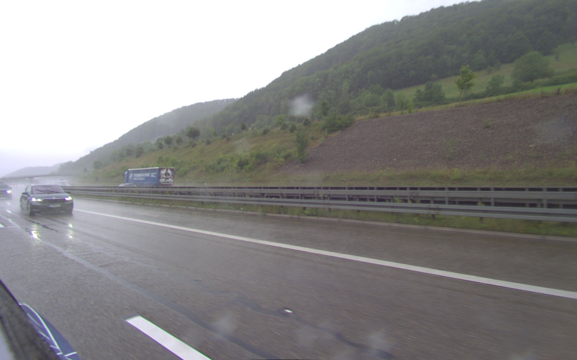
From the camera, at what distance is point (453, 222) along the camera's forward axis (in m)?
9.18

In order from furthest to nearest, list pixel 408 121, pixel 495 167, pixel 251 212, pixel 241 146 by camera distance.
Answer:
pixel 241 146, pixel 408 121, pixel 495 167, pixel 251 212

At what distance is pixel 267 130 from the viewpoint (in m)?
78.6

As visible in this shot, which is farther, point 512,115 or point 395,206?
point 512,115

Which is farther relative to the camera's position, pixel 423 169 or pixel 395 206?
pixel 423 169

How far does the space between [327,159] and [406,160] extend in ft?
41.7

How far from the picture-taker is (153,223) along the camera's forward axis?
1144 cm

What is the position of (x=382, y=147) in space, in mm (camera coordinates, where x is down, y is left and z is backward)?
(-4461, -14205, -43481)

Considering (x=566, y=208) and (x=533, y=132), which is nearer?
(x=566, y=208)

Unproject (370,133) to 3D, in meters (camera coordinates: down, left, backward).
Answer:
(-7.41, -14.52, -50.24)

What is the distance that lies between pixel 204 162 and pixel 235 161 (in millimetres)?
18783

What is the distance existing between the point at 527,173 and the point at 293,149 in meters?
36.5

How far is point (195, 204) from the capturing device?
18.7 metres

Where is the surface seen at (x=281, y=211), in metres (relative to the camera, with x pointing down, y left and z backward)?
(1.46, 0.11, -13.77)

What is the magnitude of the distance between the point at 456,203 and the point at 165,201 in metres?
17.9

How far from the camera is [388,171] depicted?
35.9m

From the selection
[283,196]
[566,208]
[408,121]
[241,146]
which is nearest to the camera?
[566,208]

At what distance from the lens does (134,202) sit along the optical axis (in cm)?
2418

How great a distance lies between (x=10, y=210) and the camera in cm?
1836

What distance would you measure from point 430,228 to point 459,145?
3135 centimetres

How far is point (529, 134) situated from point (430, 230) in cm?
3227

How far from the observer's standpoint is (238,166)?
57.5 m

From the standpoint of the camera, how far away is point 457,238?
8.98m
